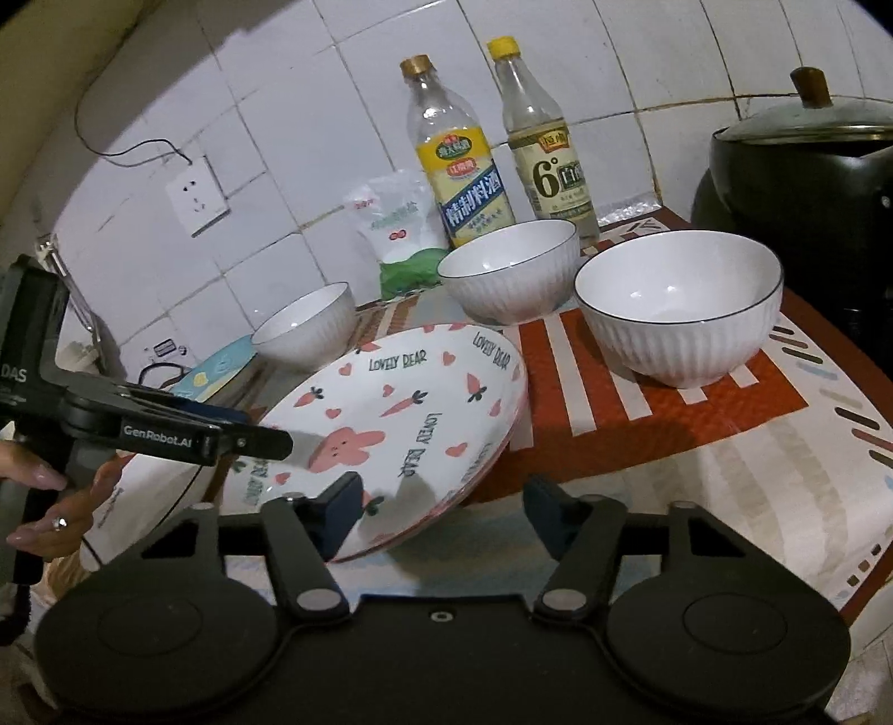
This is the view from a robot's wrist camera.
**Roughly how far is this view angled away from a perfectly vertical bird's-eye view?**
62 deg

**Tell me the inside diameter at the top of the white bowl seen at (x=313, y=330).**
0.110 m

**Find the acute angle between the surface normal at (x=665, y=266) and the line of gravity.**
59 deg

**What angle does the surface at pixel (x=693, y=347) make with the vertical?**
17 deg

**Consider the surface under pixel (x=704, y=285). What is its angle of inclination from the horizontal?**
58 deg

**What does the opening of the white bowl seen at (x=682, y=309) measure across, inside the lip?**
0.111 m

